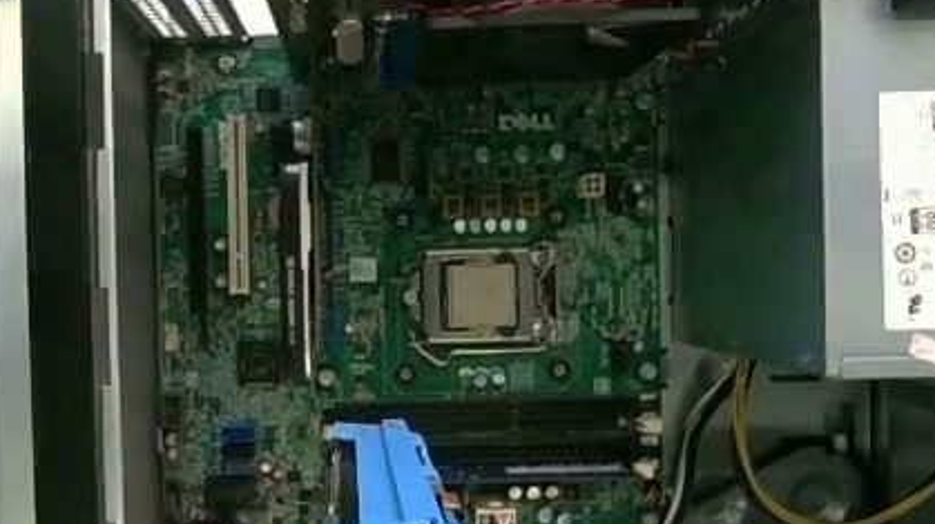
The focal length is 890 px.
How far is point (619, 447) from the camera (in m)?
0.424
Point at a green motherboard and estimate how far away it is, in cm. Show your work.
Location: (429, 257)
Edge pixels: (159, 288), (659, 288)
Span in the image = 659 - 159 = 500 px
Actual span ~ 24.4 cm
Distance = focal length * actual span / span in the image = 890 * 24.4 / 500 = 43.4 cm
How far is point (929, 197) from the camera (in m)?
0.285
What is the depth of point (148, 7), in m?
0.370
